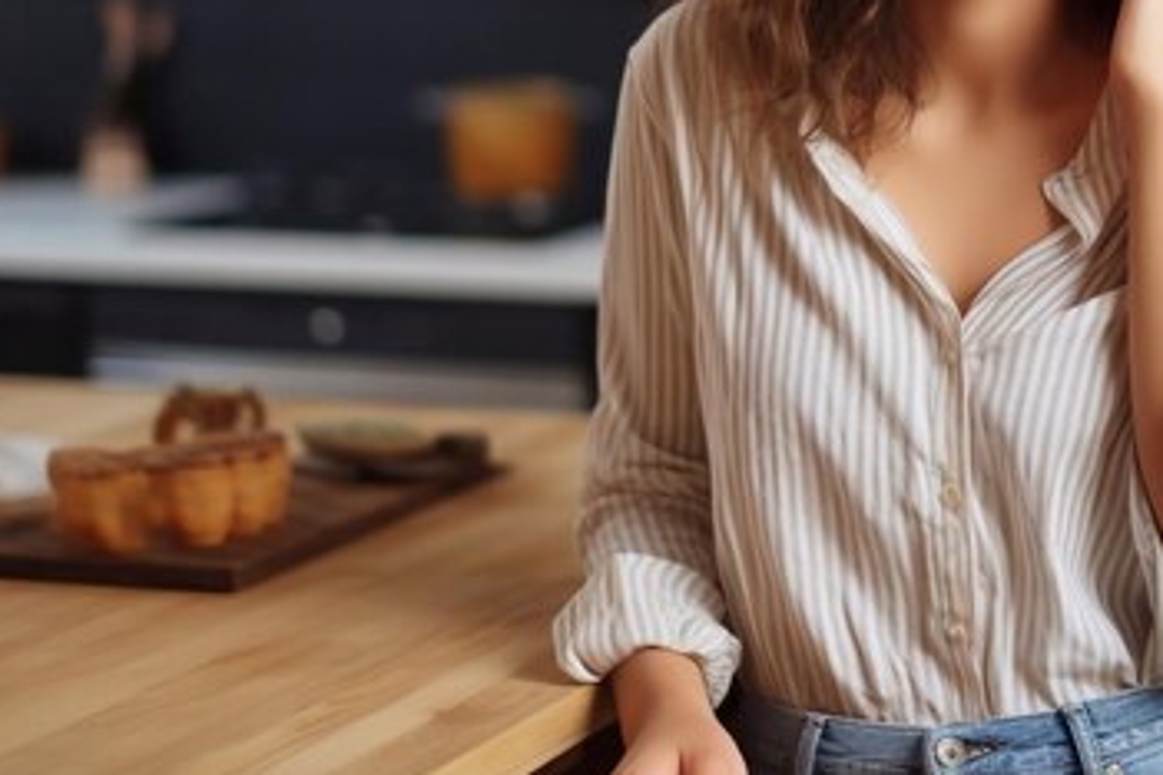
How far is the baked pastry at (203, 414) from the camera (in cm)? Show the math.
Opposite edges: (154, 423), (266, 407)
Real size ≈ 9.6 cm
Apparent size = √((266 − 154)² + (423 − 407)²) = 113 px
Focal length ≈ 3010 px
Distance = focal length × real size / apparent size = 3010 × 9.6 / 113 = 255.7 cm
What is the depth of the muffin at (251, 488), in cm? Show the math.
Opposite edges: (237, 433), (260, 533)
Real size ≈ 7.9 cm
Apparent size = √((260 − 237)² + (533 − 433)²) = 103 px
Distance = focal length × real size / apparent size = 3010 × 7.9 / 103 = 230.9 cm
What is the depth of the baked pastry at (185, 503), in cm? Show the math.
Opposite edges: (192, 445), (192, 549)
Real size ≈ 7.8 cm
Apparent size = 549 − 445 = 104 px
Distance = focal length × real size / apparent size = 3010 × 7.8 / 104 = 225.8 cm
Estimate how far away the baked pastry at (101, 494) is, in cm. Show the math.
Opposite edges: (51, 501), (153, 501)
Real size ≈ 7.6 cm
Apparent size = 153 − 51 = 102 px
Distance = focal length × real size / apparent size = 3010 × 7.6 / 102 = 224.3 cm
